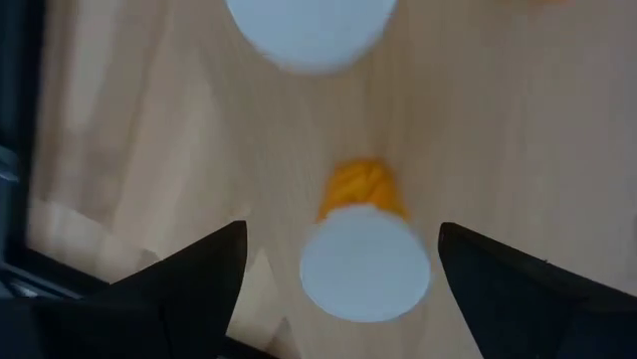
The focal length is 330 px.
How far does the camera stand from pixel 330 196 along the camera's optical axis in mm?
154

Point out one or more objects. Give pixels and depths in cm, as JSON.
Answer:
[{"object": "orange bottle", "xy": [364, 254], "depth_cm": 10.7}]

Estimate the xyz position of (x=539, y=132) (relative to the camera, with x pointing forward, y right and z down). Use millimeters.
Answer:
(150, 103, -22)

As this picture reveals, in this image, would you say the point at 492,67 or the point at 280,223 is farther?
the point at 280,223

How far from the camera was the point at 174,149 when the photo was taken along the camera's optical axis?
8.76 inches

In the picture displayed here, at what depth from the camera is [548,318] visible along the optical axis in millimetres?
64

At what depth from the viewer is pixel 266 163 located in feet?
0.562

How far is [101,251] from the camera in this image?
0.268m

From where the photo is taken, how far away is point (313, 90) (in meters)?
0.154

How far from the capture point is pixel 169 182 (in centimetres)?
23.4

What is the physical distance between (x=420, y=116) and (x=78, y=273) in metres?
0.305

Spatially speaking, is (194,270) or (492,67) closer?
(194,270)

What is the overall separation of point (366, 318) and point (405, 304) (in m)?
0.015

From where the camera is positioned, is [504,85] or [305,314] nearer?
[504,85]

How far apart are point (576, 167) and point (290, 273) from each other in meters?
0.160

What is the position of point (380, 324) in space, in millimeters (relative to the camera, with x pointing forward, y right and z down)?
(207, 40, 93)

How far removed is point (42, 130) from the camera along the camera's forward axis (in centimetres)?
22.9

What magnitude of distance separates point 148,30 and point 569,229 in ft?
0.854
